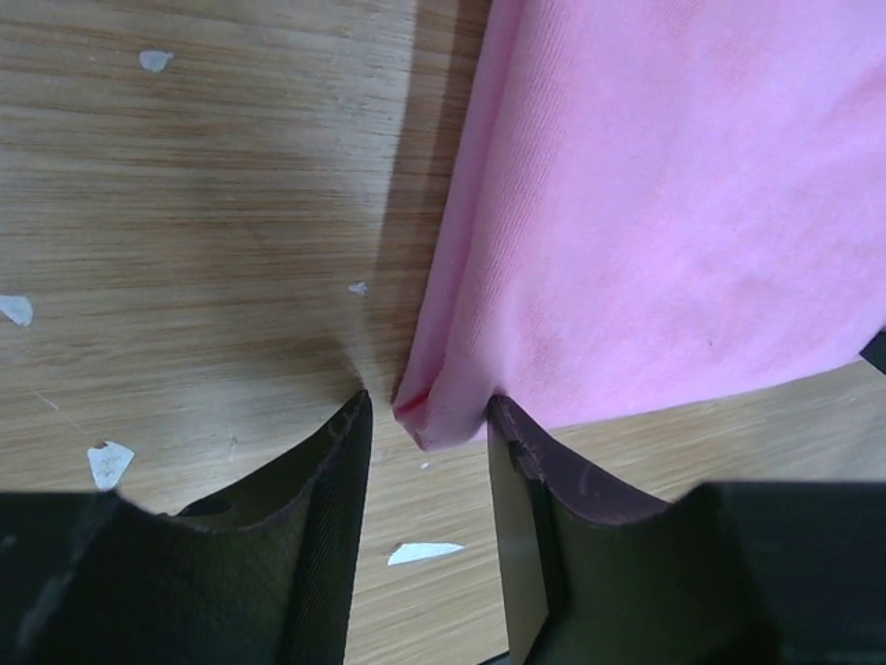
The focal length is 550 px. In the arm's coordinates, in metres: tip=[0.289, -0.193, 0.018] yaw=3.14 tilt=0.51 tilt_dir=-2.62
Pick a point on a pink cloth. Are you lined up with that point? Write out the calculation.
Pink cloth: pixel (662, 234)
Spot straight below the gripper: (432, 402)
Offset right in the image ~ 0.064 m
Offset up in the image ~ 0.041 m
Image right, in the arm's axes = (cos(yaw), sin(yaw)) = (cos(3.14), sin(3.14)) = (-1.000, 0.002)
Image up, in the arm's axes = (-sin(yaw), cos(yaw)) = (-0.002, -1.000)
Move = offset right * image right + offset up * image up = 0.064 * (-1.000, 0.002) + 0.041 * (-0.002, -1.000) = (-0.064, -0.041) m
Goal = tip + move = (0.289, -0.193) + (-0.064, -0.041) = (0.225, -0.234) m
Length of the move = sqrt((-0.064)**2 + (-0.041)**2) = 0.076 m
Lined up (within 0.02 m)? 0.076 >= 0.02, so no
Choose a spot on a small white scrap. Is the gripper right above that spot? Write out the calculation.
Small white scrap: pixel (108, 457)
Spot straight below the gripper: (432, 402)
Offset right in the image ~ -0.078 m
Offset up in the image ~ 0.007 m, after correcting for the viewing angle (in raw pixels, the point is below the landing spot)
Image right, in the arm's axes = (cos(yaw), sin(yaw)) = (cos(3.14), sin(3.14)) = (-1.000, 0.002)
Image up, in the arm's axes = (-sin(yaw), cos(yaw)) = (-0.002, -1.000)
Move = offset right * image right + offset up * image up = -0.078 * (-1.000, 0.002) + 0.007 * (-0.002, -1.000) = (0.078, -0.007) m
Goal = tip + move = (0.289, -0.193) + (0.078, -0.007) = (0.367, -0.200) m
Length of the move = sqrt(0.078**2 + (-0.007)**2) = 0.078 m
Lined up (within 0.02 m)? 0.078 >= 0.02, so no
